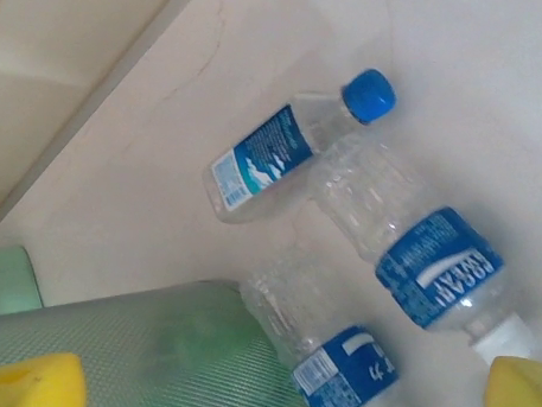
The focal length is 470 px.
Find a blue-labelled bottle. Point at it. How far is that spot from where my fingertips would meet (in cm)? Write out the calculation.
Where the fingertips would meet: pixel (285, 377), depth ≈ 9.4 cm
Blue-labelled bottle: pixel (345, 377), depth ≈ 29.6 cm
Ahead = object depth - fingertip depth = 29.6 - 9.4 = 20.2 cm
Right of the fingertips ≈ 4.1 cm
Down from the fingertips ≈ 7.2 cm
Straight-line distance = √(ahead² + right² + down²) = √(20.2² + 4.1² + 7.2²) = 21.8 cm
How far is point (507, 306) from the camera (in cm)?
26.0
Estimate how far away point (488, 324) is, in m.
0.247
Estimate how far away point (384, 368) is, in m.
0.307
